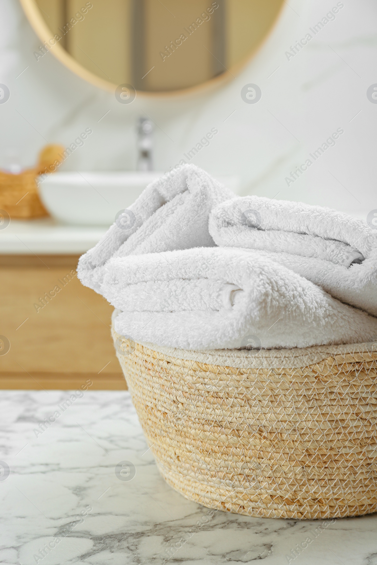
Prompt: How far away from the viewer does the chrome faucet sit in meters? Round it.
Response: The chrome faucet sits about 1.8 m away.

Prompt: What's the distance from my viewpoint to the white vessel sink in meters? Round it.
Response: Looks like 1.6 m.

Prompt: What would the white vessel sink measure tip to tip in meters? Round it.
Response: I'd guess 0.4 m.

